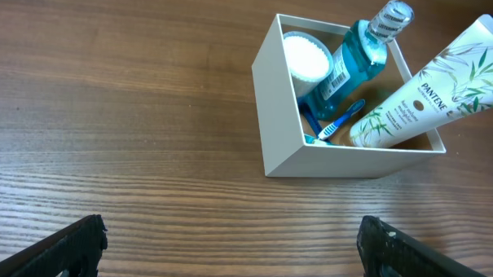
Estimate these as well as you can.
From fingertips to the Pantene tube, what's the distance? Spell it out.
Two hundred eighty-one millimetres
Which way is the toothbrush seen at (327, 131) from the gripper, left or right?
Right
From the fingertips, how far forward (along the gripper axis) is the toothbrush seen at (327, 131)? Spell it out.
Two hundred sixty-six millimetres
